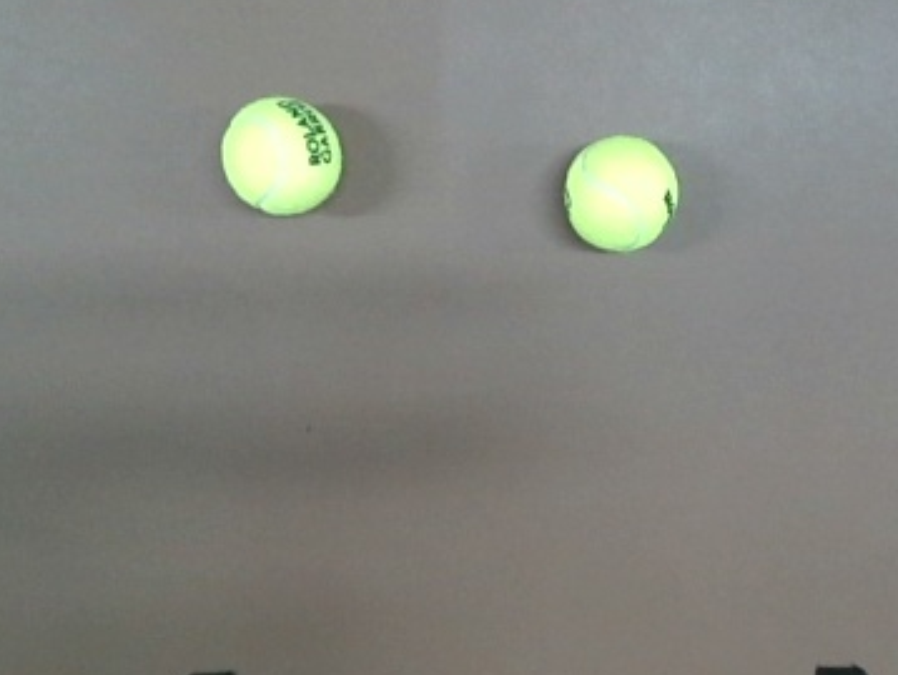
- Give your best guess for how wide the yellow-green tennis ball at (282, 146) is. A rough figure will do.
- around 67 mm
